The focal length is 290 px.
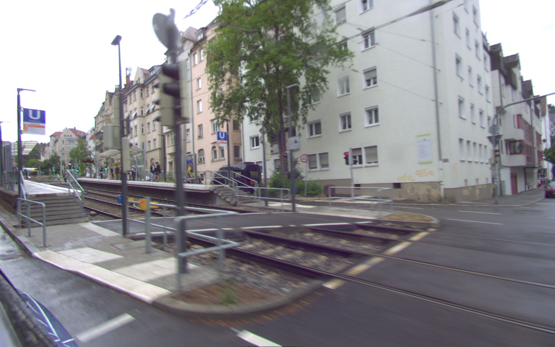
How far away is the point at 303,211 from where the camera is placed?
12.7 m

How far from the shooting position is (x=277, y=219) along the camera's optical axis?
34.1ft

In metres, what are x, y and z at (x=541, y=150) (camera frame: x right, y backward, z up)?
(44.63, -47.95, 3.53)

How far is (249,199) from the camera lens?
1417cm

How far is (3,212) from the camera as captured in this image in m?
13.3

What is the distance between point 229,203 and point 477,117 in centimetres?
2017

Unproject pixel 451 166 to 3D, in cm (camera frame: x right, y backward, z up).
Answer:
(1056, -1712, 32)

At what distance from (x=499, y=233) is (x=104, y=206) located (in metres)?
19.3

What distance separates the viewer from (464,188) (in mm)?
18612

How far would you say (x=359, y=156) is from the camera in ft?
71.2

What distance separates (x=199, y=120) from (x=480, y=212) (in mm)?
33913

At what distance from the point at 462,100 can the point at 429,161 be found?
562 cm

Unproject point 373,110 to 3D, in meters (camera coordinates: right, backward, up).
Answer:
(7.26, -20.82, 4.38)

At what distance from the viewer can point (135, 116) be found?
5472 cm

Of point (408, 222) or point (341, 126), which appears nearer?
point (408, 222)

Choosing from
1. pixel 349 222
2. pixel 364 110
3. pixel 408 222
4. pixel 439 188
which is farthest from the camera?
pixel 364 110

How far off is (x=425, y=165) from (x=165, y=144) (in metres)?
43.1

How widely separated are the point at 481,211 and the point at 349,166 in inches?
291

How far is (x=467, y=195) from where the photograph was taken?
19.1m

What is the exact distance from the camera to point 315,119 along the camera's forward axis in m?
24.5

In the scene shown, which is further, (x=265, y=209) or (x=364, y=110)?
(x=364, y=110)

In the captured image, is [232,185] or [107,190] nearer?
[232,185]

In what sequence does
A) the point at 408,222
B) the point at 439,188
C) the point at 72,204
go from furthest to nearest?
the point at 439,188, the point at 72,204, the point at 408,222
